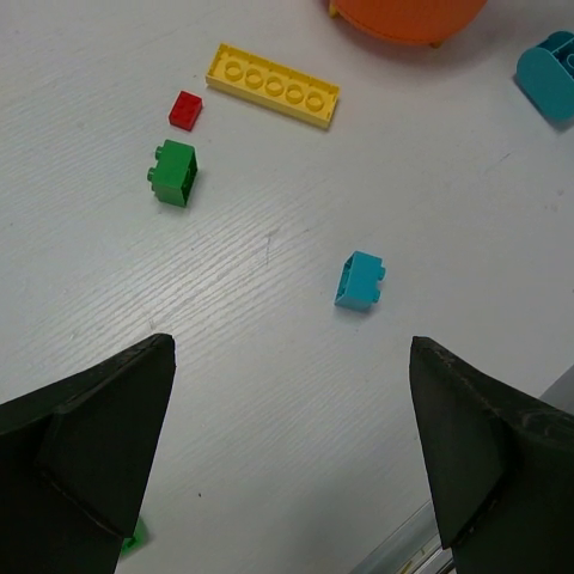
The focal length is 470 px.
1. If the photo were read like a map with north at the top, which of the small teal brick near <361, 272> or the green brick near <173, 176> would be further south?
The small teal brick.
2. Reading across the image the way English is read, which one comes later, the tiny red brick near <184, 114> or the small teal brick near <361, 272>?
The small teal brick.
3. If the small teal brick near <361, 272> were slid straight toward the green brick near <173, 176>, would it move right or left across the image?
Left.
